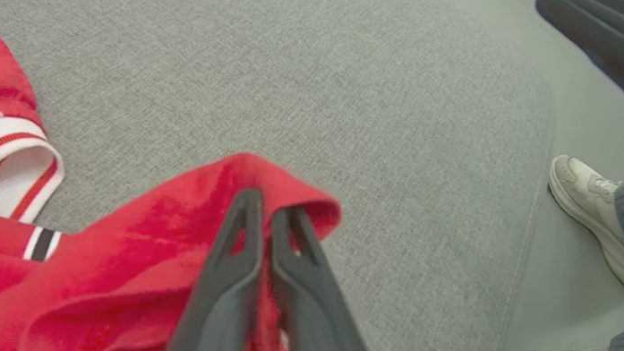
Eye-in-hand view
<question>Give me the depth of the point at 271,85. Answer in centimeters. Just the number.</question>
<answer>25.5</answer>
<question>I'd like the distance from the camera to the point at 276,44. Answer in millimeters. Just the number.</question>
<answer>281</answer>
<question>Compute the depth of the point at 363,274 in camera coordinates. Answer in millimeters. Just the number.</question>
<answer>211</answer>
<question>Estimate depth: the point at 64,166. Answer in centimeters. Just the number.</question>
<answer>17.4</answer>
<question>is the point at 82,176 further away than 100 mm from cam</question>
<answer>Yep</answer>
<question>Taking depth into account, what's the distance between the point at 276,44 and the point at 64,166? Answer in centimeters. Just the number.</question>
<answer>15.7</answer>
